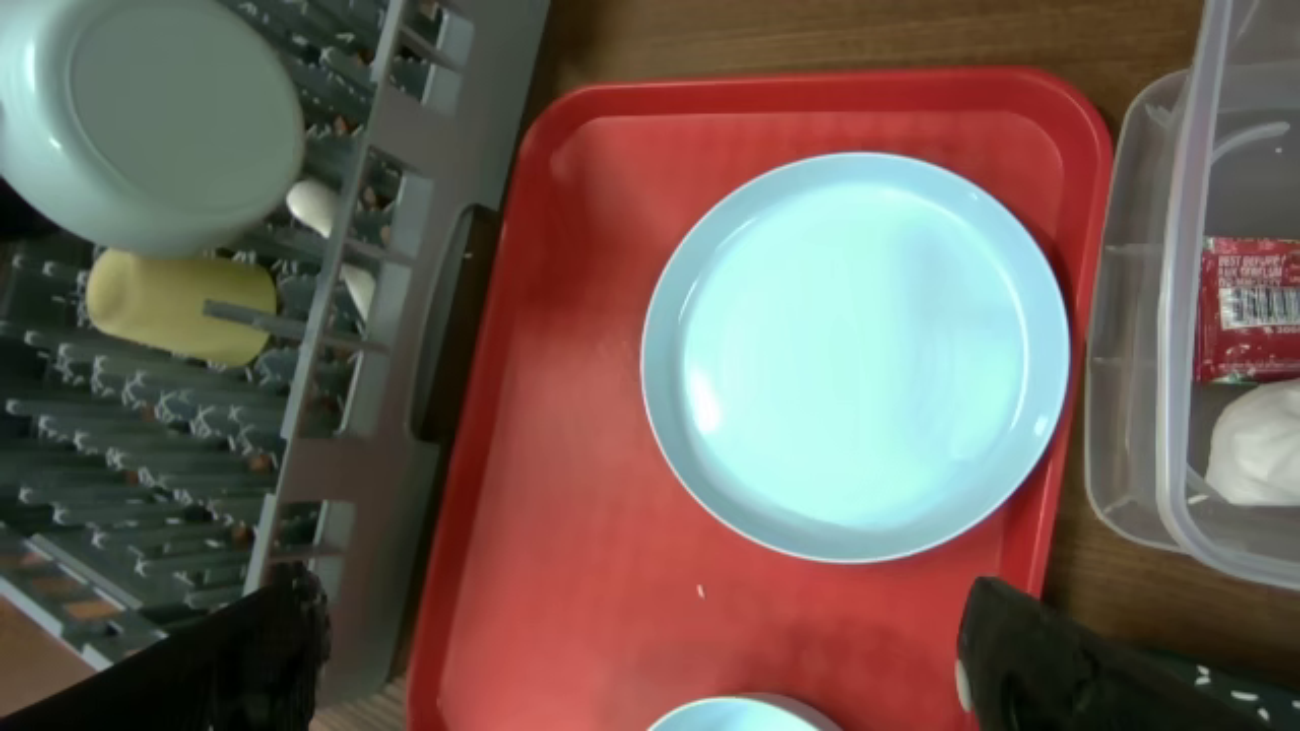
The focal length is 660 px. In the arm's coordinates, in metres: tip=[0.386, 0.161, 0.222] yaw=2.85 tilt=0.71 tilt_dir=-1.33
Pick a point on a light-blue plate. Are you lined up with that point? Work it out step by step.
Light-blue plate: at (854, 354)
Where the gripper would land if it went straight down: (846, 518)
Error right in the picture ≈ 0.006 m
Error up in the picture ≈ 0.075 m
Picture right, in the arm's axes = (cos(yaw), sin(yaw)) = (cos(2.85), sin(2.85)) = (-0.958, 0.287)
Picture up, in the arm's axes = (-sin(yaw), cos(yaw)) = (-0.287, -0.958)
Move = error right × picture right + error up × picture up = 0.006 × (-0.958, 0.287) + 0.075 × (-0.287, -0.958) = (-0.027, -0.070) m
New position = tip + move = (0.386, 0.161) + (-0.027, -0.070) = (0.359, 0.091) m
Distance to move = √((-0.027)² + (-0.070)²) = 0.075 m
Lined up (within 0.02 m)? 0.075 ≥ 0.02, so no
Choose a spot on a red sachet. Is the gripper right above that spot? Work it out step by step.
Red sachet: at (1258, 305)
Where the gripper would land if it went straight down: (846, 518)
Error right in the picture ≈ 0.148 m
Error up in the picture ≈ 0.079 m
Picture right, in the arm's axes = (cos(yaw), sin(yaw)) = (cos(2.85), sin(2.85)) = (-0.958, 0.287)
Picture up, in the arm's axes = (-sin(yaw), cos(yaw)) = (-0.287, -0.958)
Move = error right × picture right + error up × picture up = 0.148 × (-0.958, 0.287) + 0.079 × (-0.287, -0.958) = (-0.164, -0.033) m
New position = tip + move = (0.386, 0.161) + (-0.164, -0.033) = (0.222, 0.128) m
Distance to move = √((-0.164)² + (-0.033)²) = 0.167 m
Lined up (within 0.02 m)? 0.167 ≥ 0.02, so no
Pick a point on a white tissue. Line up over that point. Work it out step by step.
White tissue: at (1264, 445)
Where the gripper would land if it went straight down: (846, 518)
Error right in the picture ≈ 0.138 m
Error up in the picture ≈ 0.029 m
Picture right, in the arm's axes = (cos(yaw), sin(yaw)) = (cos(2.85), sin(2.85)) = (-0.958, 0.287)
Picture up, in the arm's axes = (-sin(yaw), cos(yaw)) = (-0.287, -0.958)
Move = error right × picture right + error up × picture up = 0.138 × (-0.958, 0.287) + 0.029 × (-0.287, -0.958) = (-0.141, 0.012) m
New position = tip + move = (0.386, 0.161) + (-0.141, 0.012) = (0.245, 0.173) m
Distance to move = √((-0.141)² + 0.012²) = 0.142 m
Lined up before moving (within 0.02 m)? 0.142 ≥ 0.02, so no
